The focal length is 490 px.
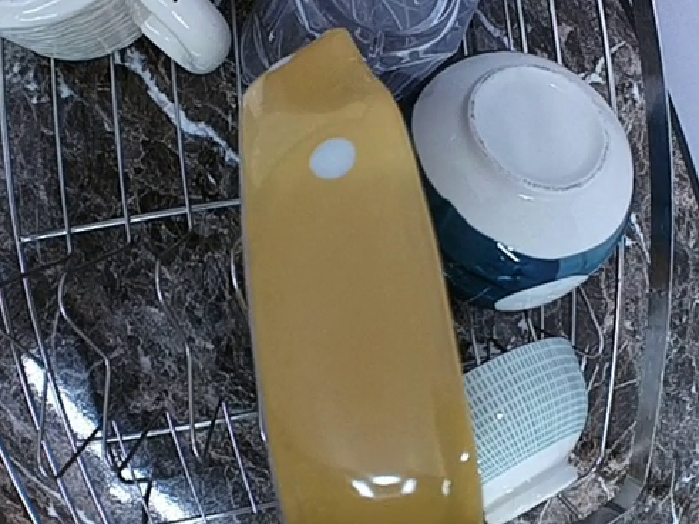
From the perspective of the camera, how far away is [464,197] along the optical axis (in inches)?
6.51

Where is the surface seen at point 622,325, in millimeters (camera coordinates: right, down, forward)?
(213, 50, 339)

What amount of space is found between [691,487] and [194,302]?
56.2 cm

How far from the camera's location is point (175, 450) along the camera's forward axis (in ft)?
0.852

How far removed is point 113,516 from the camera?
0.834 feet

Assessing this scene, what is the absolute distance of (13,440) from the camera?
230mm

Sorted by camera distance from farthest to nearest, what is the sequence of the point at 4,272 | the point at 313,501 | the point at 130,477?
the point at 130,477
the point at 4,272
the point at 313,501

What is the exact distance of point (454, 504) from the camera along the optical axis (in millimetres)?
62

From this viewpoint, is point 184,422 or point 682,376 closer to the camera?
point 184,422

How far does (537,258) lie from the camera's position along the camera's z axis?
16.5 cm

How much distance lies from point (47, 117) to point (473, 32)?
0.246m

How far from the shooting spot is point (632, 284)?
335 mm

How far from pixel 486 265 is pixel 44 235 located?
216 millimetres

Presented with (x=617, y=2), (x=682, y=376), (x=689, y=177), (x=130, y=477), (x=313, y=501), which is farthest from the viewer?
(x=682, y=376)

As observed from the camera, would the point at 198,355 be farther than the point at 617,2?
No

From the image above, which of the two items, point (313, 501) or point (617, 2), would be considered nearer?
point (313, 501)

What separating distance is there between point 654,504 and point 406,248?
1.743 ft

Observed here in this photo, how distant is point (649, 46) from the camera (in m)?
0.174

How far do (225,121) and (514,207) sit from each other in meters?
0.154

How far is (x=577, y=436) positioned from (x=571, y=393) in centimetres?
2.3

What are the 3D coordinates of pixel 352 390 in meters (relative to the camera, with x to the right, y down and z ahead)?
(0.000, 0.018, 0.067)

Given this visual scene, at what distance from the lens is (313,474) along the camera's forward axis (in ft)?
0.218

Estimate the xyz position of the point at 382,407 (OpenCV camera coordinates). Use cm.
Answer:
(0.4, 2.0, 6.6)
